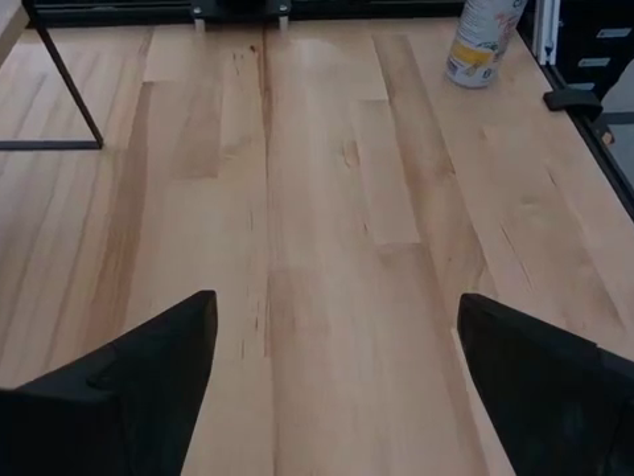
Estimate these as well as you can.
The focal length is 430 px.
L/R offset to the white can seen at column 468, row 58 from the tips, in m? Answer in JSON. Use signs: + is right.

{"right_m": 0.16}

Looking through the gripper camera, what's the vertical distance between the gripper's aim line and the white can seen at column 468, row 58, in m? Answer in JSON. Count up as positive.

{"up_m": 0.08}

After going 0.66 meters forward, am I still short of the white can seen at column 468, row 58? Answer in JSON.

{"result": false}

